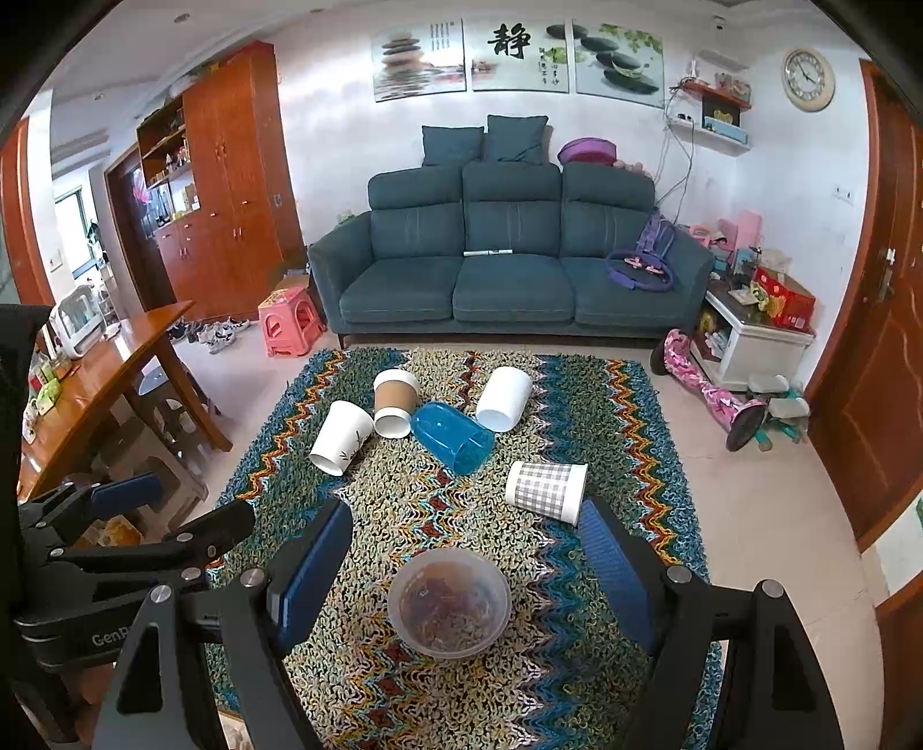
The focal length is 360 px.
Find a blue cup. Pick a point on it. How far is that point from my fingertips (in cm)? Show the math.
Where the fingertips would meet: pixel (470, 505), depth: about 12.9 cm
Blue cup: pixel (443, 431), depth: about 44.0 cm
Ahead = object depth - fingertip depth = 44.0 - 12.9 = 31.1 cm
Right of the fingertips: about -3.0 cm
Down from the fingertips: about -0.7 cm
Total distance = sqrt(ahead^2 + right^2 + down^2) = sqrt(31.1^2 + (-3.0)^2 + (-0.7)^2) = 31.3 cm
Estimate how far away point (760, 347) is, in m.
1.239
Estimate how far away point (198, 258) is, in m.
2.043
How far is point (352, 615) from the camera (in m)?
0.312
